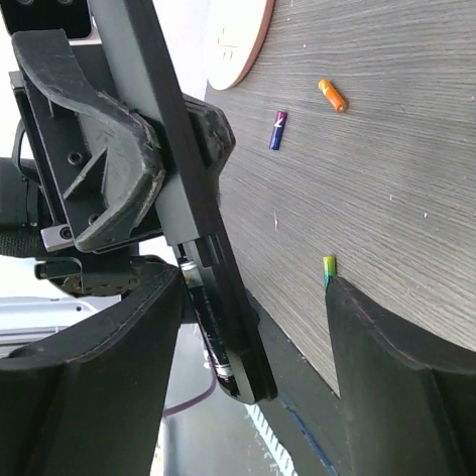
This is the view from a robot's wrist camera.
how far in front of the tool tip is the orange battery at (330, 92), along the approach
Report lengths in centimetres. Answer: 23.9
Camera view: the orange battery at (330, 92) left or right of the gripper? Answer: right
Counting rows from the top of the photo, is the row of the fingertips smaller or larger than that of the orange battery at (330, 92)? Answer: larger
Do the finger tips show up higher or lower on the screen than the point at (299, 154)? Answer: lower
